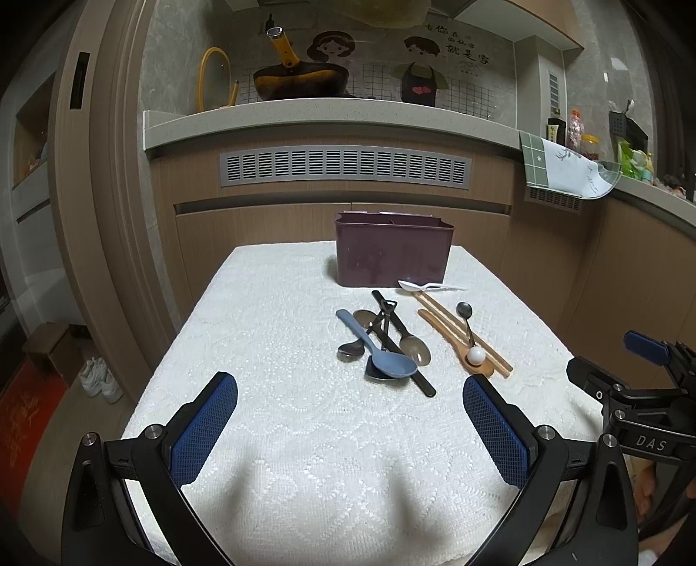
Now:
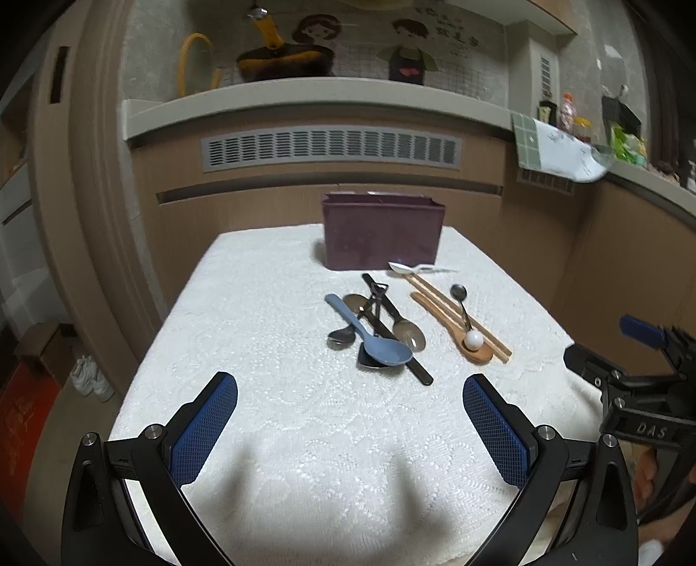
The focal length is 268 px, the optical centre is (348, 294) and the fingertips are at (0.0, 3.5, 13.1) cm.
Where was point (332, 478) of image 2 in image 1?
[338, 479]
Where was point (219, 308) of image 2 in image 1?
[234, 319]
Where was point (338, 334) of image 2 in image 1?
[348, 347]
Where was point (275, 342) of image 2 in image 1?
[287, 353]
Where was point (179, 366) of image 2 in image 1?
[195, 371]
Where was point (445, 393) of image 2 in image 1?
[447, 405]
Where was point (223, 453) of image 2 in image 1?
[235, 453]
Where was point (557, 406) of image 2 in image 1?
[555, 420]
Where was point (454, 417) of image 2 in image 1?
[455, 427]
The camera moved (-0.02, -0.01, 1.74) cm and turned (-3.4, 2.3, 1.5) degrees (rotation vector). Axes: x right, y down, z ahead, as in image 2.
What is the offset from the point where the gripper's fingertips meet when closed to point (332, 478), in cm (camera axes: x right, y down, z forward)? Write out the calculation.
In image 1: (338, 479)
Lens distortion: too large to triangulate
Depth by eye ≈ 15.6 cm
Right of the camera ≈ -1.1 cm
Down from the camera ≈ 12.9 cm
From the fingertips = (right, down, depth) - fingertips = (-1.1, 12.9, 15.6) - (0.0, 3.5, 13.1) = (-1.1, 9.4, 2.5) cm
Between the fingers? no
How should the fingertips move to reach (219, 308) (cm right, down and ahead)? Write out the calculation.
In image 1: (234, 319)
Lens distortion: small
Corrected for the turn = (234, 319) rotated by (3.4, -2.3, -1.5) degrees = (222, 306)
Disparity in x = 222 - 219 = 3 px, too small to triangulate
Depth by eye ≈ 32.0 cm
Right of the camera ≈ -16.8 cm
Down from the camera ≈ 1.8 cm
From the fingertips = (right, down, depth) - fingertips = (-16.8, 1.8, 32.0) - (0.0, 3.5, 13.1) = (-16.8, -1.7, 18.9) cm
Between the fingers? no
